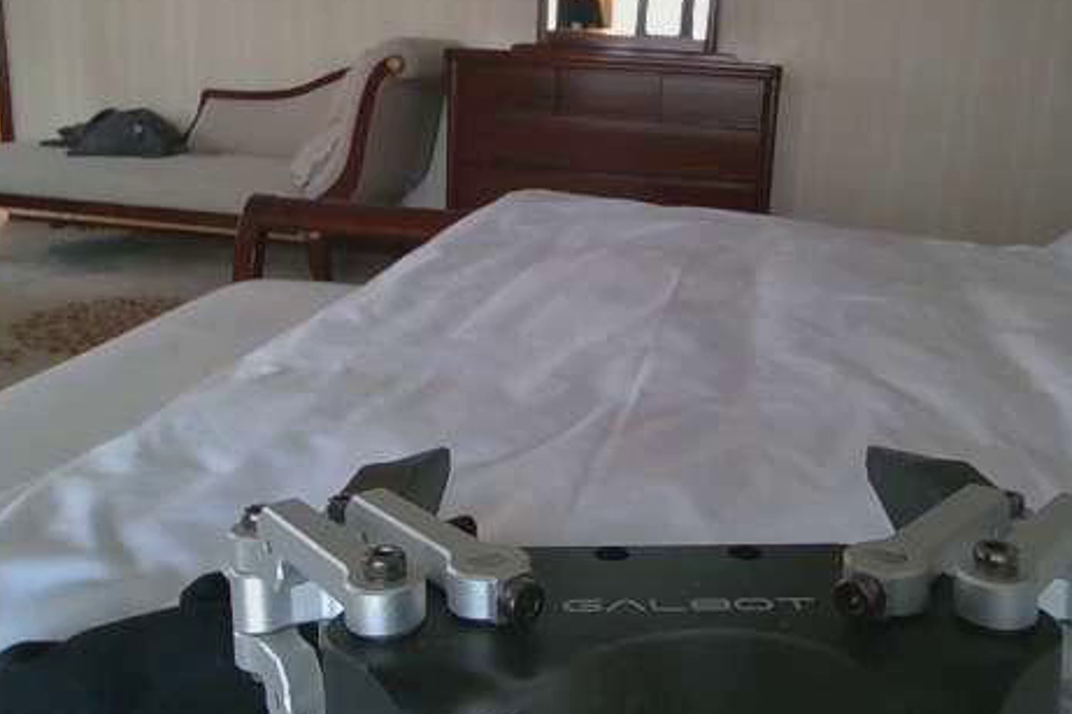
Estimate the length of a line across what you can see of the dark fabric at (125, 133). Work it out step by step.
Real size ≈ 47.7 cm
Edge pixels: (59, 133), (180, 133)
Size in the image = 180 − 59 = 121 px
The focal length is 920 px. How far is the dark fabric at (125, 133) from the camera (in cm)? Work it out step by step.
Distance = focal length × real size ÷ size in the image = 920 × 47.7 ÷ 121 = 362.7 cm
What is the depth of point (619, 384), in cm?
81.3
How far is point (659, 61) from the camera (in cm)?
305.9
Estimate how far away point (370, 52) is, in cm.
301.2
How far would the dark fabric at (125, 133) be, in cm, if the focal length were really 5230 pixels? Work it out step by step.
Distance = focal length × real size ÷ size in the image = 5230 × 47.7 ÷ 121 = 2061.7 cm
